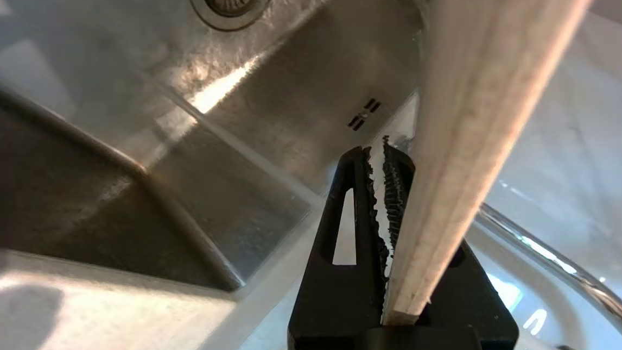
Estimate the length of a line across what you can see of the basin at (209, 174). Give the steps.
Actual span ≈ 29.6 cm
Opposite edges: (209, 25), (209, 286)
Span in pixels = 286 - 25 = 261 px
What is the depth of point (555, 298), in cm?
39.8
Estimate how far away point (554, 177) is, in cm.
48.7
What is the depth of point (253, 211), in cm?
41.3
